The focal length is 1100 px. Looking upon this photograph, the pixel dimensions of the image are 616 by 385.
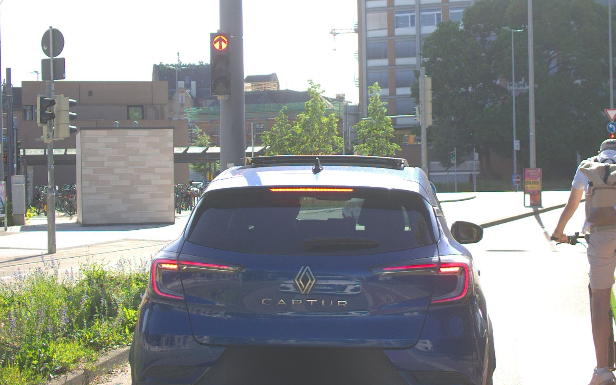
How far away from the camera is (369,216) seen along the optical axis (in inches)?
206

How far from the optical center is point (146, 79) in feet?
230

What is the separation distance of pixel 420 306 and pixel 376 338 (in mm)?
251

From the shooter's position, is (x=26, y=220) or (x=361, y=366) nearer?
(x=361, y=366)

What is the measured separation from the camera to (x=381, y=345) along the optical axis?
16.0 feet

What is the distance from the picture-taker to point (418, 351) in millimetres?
4916

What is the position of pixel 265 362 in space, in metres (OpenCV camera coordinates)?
(-0.19, 0.79, 5.06)

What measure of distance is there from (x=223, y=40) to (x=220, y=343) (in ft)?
31.0

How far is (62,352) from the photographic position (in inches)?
307

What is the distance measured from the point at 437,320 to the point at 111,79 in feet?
218

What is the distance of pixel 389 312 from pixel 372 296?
0.35 feet

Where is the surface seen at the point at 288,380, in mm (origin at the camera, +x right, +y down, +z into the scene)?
(-79, 891, 5125)

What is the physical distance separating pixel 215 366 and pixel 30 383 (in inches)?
104

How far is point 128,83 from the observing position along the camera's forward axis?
6979cm

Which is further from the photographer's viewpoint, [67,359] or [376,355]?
[67,359]

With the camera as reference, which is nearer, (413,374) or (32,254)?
(413,374)

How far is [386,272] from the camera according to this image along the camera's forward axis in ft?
16.3

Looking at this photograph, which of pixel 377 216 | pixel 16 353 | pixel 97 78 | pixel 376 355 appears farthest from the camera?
pixel 97 78

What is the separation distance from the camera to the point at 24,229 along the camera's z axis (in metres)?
28.7

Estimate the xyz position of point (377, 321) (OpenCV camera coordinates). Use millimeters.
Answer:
(321, 596, 4946)

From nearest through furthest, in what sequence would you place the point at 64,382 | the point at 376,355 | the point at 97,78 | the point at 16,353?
the point at 376,355 → the point at 64,382 → the point at 16,353 → the point at 97,78

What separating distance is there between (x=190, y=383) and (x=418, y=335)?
3.48ft

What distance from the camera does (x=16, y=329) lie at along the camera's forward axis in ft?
27.5
